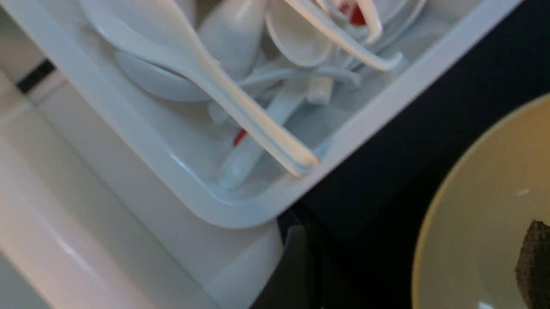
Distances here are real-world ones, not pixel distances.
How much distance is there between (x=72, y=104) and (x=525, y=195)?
0.318 metres

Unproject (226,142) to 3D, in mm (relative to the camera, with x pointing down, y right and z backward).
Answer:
(-10, -29, -223)

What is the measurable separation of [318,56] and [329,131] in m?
0.047

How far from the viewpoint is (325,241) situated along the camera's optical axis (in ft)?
0.910

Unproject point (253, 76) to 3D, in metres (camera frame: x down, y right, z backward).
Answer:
(-0.047, -0.013, -0.219)

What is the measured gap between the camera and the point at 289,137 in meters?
0.182

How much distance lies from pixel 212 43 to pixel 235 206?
9.6 cm

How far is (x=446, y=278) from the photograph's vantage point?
0.236 meters

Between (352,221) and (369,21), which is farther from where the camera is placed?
(352,221)

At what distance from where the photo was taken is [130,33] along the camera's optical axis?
201mm

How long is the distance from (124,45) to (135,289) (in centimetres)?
16.9

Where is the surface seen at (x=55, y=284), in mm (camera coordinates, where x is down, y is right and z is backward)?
(88, -155, -273)

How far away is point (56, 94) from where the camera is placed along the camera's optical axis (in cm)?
27.4

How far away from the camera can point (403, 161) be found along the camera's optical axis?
28.0 centimetres

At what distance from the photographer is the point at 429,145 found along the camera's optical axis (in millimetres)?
280

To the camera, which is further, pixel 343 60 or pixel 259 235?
pixel 259 235

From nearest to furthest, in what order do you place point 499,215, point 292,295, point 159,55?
point 292,295, point 159,55, point 499,215

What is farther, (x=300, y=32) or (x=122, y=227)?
(x=122, y=227)

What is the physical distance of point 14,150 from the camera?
27.1 cm

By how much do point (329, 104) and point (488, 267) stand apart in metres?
0.160

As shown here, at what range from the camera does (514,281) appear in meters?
0.266

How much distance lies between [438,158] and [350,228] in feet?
0.266

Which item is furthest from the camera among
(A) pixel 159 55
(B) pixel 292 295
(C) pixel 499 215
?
(C) pixel 499 215
